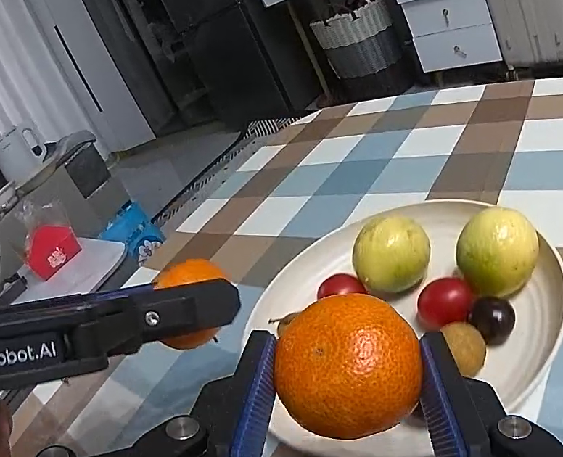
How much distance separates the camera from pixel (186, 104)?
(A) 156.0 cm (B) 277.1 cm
B
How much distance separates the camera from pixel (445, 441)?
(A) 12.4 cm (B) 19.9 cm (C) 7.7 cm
C
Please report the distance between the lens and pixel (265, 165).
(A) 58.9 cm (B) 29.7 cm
A
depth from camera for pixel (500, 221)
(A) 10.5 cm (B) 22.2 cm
B
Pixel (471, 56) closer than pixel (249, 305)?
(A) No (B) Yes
A
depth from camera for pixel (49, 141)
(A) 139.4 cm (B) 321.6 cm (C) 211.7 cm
B
